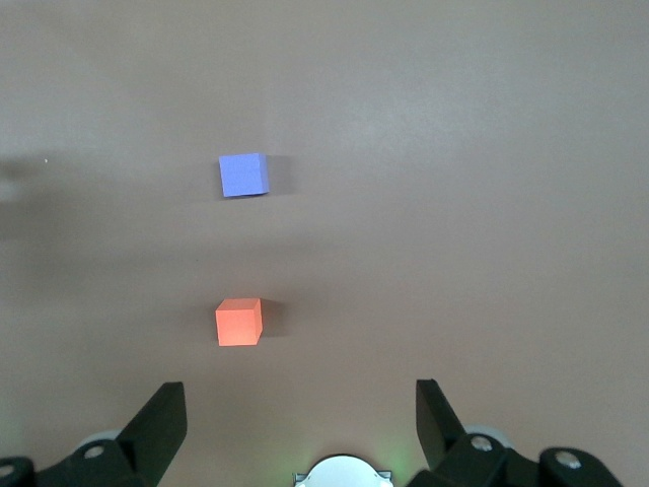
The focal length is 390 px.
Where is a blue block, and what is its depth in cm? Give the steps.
Position in the image: (244, 171)
Endpoints: (221, 176), (267, 173)
Apparent span = √((267 - 221)² + (176 - 173)²) = 46 px
Real span ≈ 6.9 cm
Distance = focal length · real span / apparent span = 390 · 6.9 / 46 = 58.5 cm
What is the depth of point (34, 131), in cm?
64.2
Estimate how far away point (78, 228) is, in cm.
67.2
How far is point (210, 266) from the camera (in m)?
0.68
